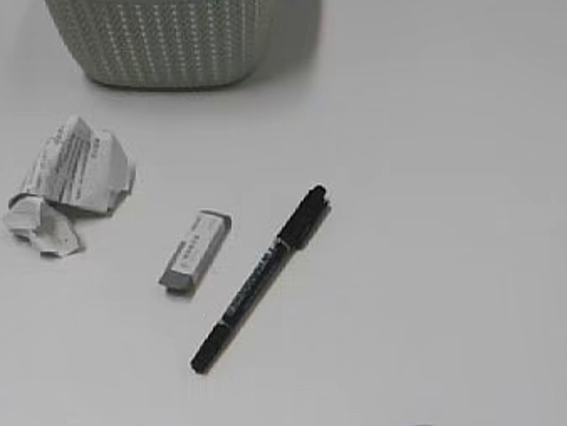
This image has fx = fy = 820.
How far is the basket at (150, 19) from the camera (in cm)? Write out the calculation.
Actual span ≈ 12.9 cm
Edge pixels: (54, 20), (269, 20)
Span in pixels = 269 − 54 = 215 px
Distance = focal length × actual span ÷ span in pixels = 820 × 12.9 ÷ 215 = 49.2 cm
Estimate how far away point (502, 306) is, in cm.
42.2
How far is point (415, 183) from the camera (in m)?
0.480
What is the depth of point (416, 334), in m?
0.413
